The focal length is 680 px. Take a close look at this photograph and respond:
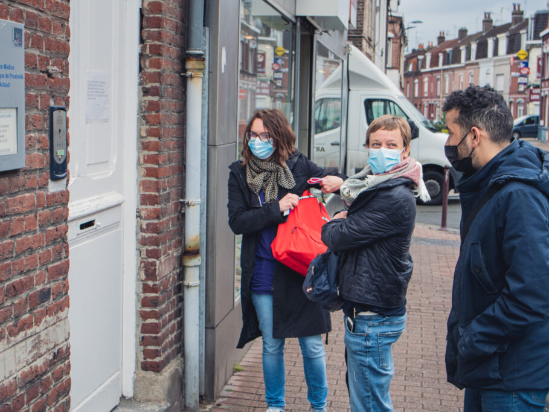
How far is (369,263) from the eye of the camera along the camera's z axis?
326cm

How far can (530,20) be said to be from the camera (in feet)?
214

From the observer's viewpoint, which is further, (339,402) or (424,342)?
(424,342)

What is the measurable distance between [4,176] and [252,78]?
3.59 meters

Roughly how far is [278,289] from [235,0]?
2.20 metres

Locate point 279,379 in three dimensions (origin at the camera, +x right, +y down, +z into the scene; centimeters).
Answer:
(3, 105, 411)

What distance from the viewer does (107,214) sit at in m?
3.70

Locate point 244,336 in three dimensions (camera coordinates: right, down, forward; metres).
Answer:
(-0.18, 0.80, 4.13)

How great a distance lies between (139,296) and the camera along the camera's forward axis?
405cm

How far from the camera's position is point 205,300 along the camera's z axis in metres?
4.53

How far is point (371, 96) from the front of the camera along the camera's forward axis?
15.0m

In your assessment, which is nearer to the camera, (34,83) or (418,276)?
(34,83)

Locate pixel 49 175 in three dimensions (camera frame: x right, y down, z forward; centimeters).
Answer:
(-94, -13, 281)

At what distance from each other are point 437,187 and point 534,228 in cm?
1256

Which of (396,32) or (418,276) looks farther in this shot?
(396,32)

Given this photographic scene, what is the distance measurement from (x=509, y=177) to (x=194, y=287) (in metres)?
2.39

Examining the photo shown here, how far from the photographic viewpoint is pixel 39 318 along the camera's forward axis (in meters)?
2.77

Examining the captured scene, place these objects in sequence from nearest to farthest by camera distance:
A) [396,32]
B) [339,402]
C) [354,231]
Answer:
[354,231] < [339,402] < [396,32]

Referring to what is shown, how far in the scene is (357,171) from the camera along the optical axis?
14383mm

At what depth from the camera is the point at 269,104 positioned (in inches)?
262

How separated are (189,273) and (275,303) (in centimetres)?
72

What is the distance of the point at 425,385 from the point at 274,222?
2.05 metres

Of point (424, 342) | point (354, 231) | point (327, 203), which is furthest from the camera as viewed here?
point (327, 203)
